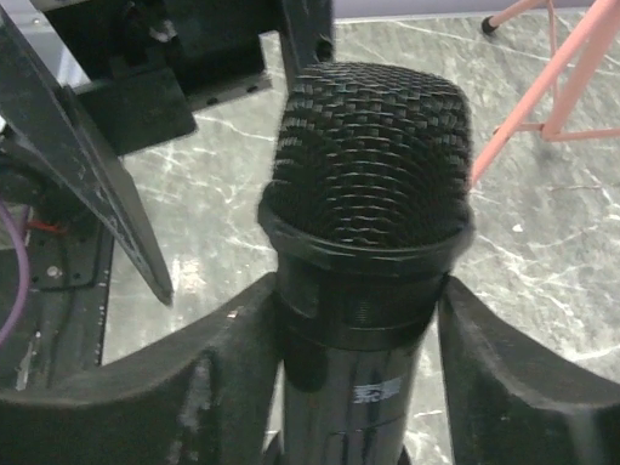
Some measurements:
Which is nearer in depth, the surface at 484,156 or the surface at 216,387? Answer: surface at 216,387
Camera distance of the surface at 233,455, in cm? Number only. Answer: 10.3
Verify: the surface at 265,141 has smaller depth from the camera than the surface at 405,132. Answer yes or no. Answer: no
